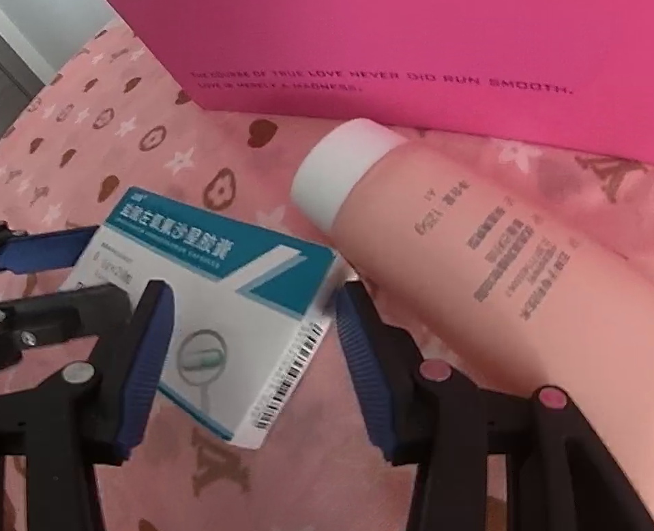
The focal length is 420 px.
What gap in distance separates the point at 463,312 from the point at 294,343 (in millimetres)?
48

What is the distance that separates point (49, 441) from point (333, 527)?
8.1cm

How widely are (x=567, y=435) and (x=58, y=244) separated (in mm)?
202

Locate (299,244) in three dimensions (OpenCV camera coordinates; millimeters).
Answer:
(-8, -6, 128)

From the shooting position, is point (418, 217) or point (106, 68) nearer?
point (418, 217)

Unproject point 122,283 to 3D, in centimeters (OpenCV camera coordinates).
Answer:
(-7.8, 0.9, 14.8)

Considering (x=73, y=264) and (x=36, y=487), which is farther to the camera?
(x=73, y=264)

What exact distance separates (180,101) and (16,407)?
0.219 metres

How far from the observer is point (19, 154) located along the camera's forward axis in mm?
301

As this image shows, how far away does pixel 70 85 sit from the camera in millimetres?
330

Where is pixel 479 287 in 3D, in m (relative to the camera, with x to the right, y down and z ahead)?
(0.037, 0.006, 0.097)

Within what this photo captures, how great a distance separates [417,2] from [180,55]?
5.02 inches

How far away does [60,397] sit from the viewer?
0.210 ft

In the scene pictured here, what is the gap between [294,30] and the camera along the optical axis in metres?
0.135

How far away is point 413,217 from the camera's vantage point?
0.359 ft

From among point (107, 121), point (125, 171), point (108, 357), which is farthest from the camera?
point (107, 121)

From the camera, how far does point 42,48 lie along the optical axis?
38.50 inches

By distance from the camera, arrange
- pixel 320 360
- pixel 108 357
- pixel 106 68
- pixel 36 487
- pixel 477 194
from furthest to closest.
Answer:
pixel 106 68 > pixel 320 360 > pixel 477 194 > pixel 108 357 > pixel 36 487

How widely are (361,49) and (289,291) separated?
0.280 feet

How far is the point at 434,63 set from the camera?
0.124 m

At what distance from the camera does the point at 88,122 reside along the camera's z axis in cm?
27.2

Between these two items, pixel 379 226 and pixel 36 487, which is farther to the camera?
pixel 379 226

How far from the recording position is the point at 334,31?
0.421 ft
